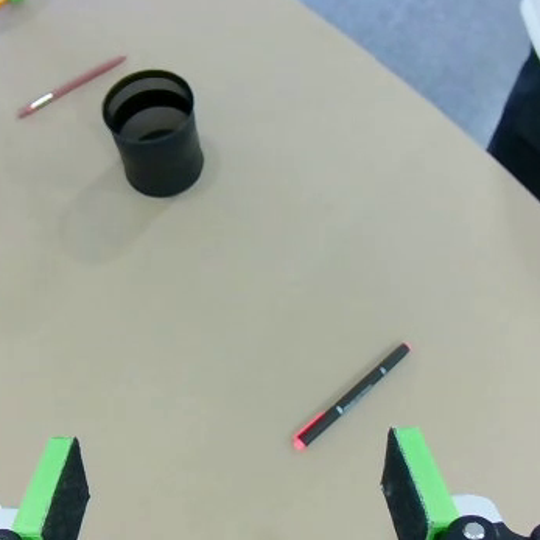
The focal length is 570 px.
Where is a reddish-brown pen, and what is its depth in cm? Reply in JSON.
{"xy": [103, 69], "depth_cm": 62.0}
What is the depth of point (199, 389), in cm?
49.1
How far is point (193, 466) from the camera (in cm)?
46.8
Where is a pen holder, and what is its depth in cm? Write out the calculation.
Pixel: (148, 109)
Endpoints: (134, 73), (181, 190)
Apparent span = √((181 − 134)² + (190 − 73)²) = 126 px
True span ≈ 12.2 cm
Distance = focal length × true span ÷ apparent span = 570 × 12.2 ÷ 126 = 55.2 cm
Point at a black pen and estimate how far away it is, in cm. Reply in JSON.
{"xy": [316, 427], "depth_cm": 46.4}
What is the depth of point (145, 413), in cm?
48.6
